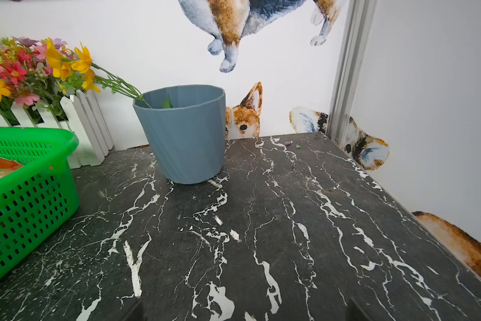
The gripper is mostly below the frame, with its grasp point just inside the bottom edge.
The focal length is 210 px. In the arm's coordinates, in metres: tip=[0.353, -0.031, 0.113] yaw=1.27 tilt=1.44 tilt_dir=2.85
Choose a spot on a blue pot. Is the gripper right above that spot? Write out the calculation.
Blue pot: pixel (182, 138)
Going straight down, the gripper lands: below the image
Offset right in the image ≈ -0.092 m
Offset up in the image ≈ 0.223 m
Image right, in the arm's axes = (cos(yaw), sin(yaw)) = (cos(1.27), sin(1.27)) = (0.296, 0.955)
Image up, in the arm's axes = (-sin(yaw), cos(yaw)) = (-0.955, 0.296)
Move = offset right × image right + offset up × image up = -0.092 × (0.296, 0.955) + 0.223 × (-0.955, 0.296) = (-0.240, -0.022) m
Goal = tip + move = (0.353, -0.031) + (-0.240, -0.022) = (0.113, -0.053) m
Distance to move = √((-0.240)² + (-0.022)²) = 0.241 m
Lined up (within 0.02 m)? 0.241 ≥ 0.02, so no
